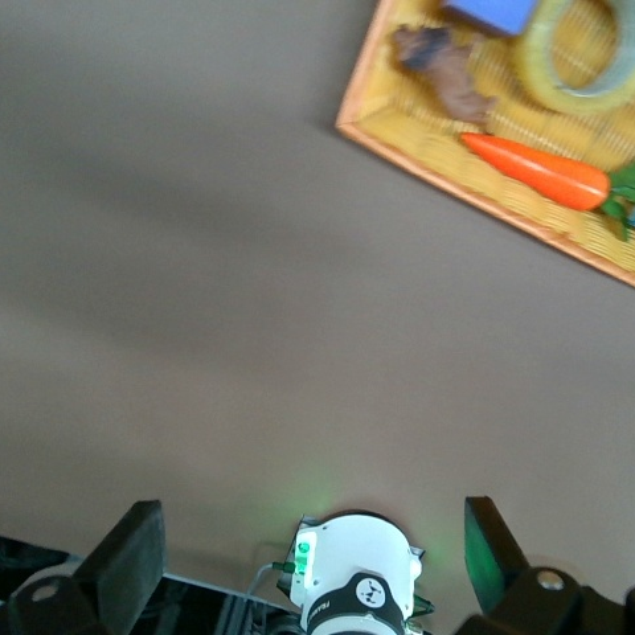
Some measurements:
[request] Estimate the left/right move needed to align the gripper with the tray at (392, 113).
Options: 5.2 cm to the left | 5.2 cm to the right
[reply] 5.2 cm to the right
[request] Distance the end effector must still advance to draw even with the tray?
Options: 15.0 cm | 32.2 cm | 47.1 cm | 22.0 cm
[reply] 32.2 cm
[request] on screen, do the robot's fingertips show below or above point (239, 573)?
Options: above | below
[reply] above
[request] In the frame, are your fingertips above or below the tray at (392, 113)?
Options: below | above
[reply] below
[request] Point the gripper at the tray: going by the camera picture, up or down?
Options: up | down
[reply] up
